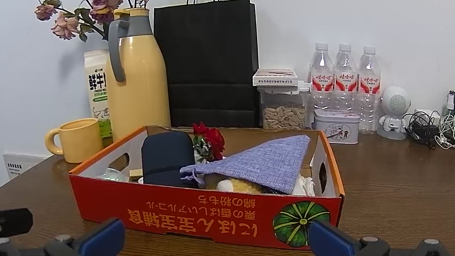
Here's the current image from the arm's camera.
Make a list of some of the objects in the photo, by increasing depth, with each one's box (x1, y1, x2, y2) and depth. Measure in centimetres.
red cardboard box: [70, 126, 344, 249], 27.7 cm
blue fabric cloth: [180, 135, 310, 194], 30.1 cm
dark blue case: [141, 131, 197, 188], 36.9 cm
red rose: [204, 128, 225, 160], 37.2 cm
red rose: [193, 122, 209, 135], 37.5 cm
yellow mug: [45, 118, 103, 163], 53.9 cm
yellow thermos jug: [106, 8, 170, 142], 54.6 cm
white small fan: [377, 85, 410, 140], 59.1 cm
clear plastic bottle: [355, 46, 381, 134], 62.5 cm
clear plastic bottle: [332, 44, 358, 112], 62.8 cm
clear plastic bottle: [309, 43, 334, 109], 63.8 cm
white milk carton: [84, 50, 112, 138], 64.7 cm

